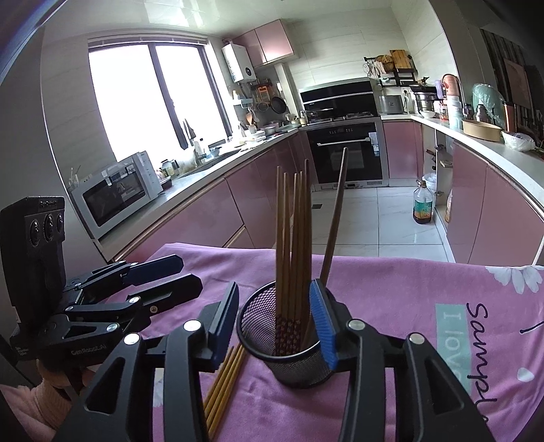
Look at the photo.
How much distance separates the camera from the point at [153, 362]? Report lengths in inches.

2.4in

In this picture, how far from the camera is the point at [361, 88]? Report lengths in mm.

1791mm

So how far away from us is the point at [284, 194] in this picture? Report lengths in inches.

7.6in

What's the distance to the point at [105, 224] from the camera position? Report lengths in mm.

666mm

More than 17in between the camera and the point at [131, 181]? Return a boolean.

true

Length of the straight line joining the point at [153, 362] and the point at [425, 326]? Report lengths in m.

0.266m

